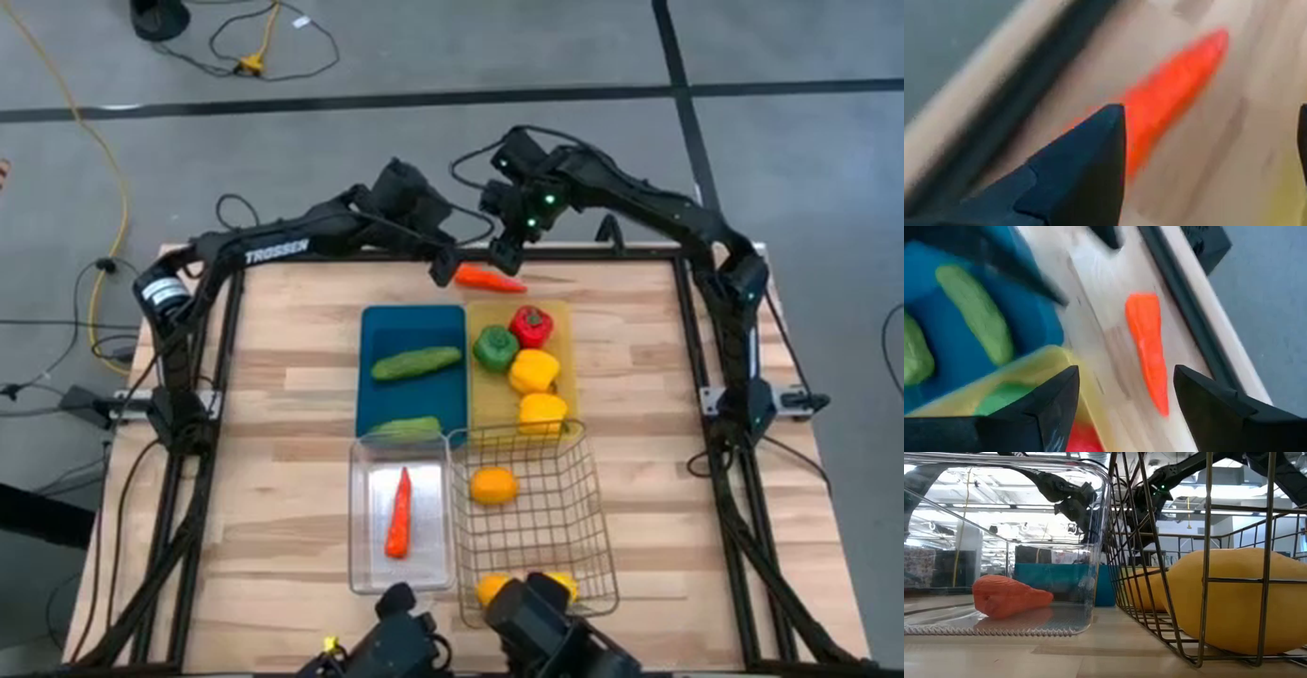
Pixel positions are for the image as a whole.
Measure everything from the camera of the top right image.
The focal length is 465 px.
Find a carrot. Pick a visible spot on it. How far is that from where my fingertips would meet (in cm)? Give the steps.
Where the fingertips would meet: at (1213, 128), depth ≈ 11.0 cm
Carrot: at (1168, 89), depth ≈ 25.0 cm
Forward = object depth - fingertip depth = 25.0 - 11.0 = 14.0 cm
Right of the fingertips ≈ -1.1 cm
Down from the fingertips ≈ 0.3 cm
Distance = √(forward² + right² + down²) = √(14.0² + (-1.1)² + 0.3²) = 14.0 cm
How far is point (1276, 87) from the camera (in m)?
0.29
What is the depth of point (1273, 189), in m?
0.26
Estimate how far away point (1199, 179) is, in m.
0.25
